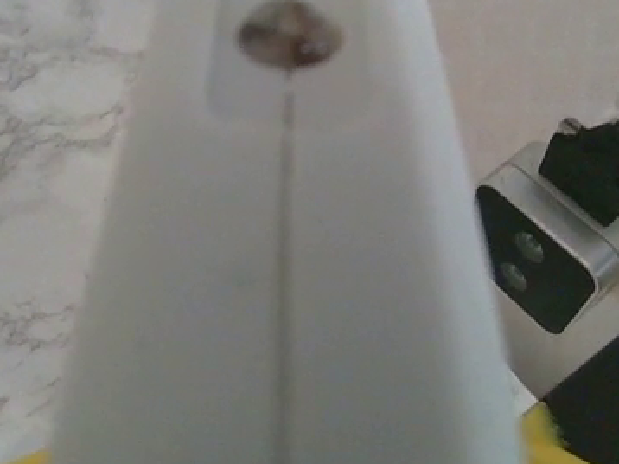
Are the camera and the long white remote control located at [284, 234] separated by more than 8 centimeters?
No
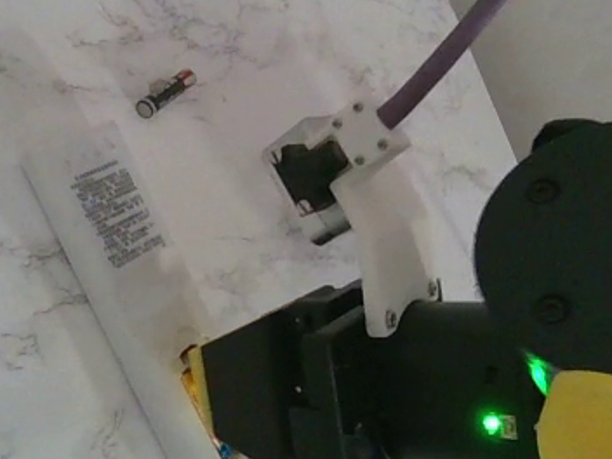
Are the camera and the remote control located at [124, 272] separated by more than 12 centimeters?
Yes
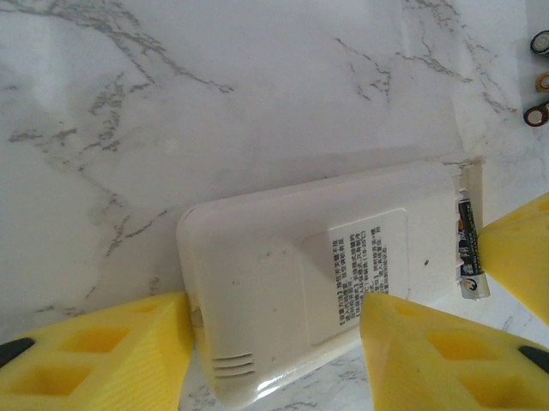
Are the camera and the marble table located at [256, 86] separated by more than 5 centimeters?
Yes
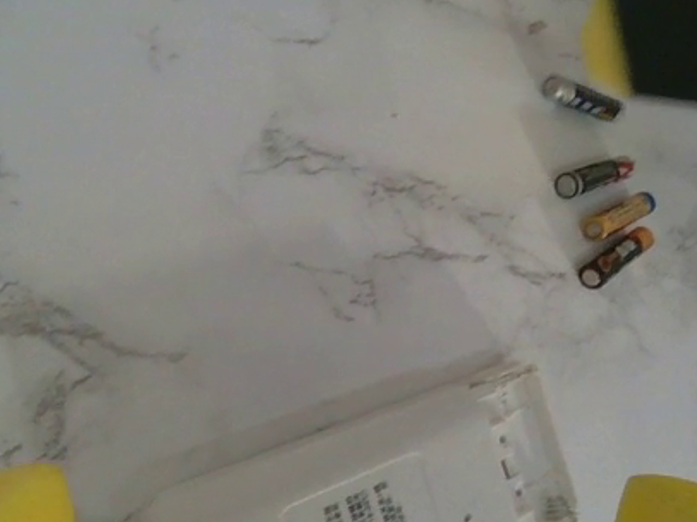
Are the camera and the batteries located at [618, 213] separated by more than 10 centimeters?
Yes
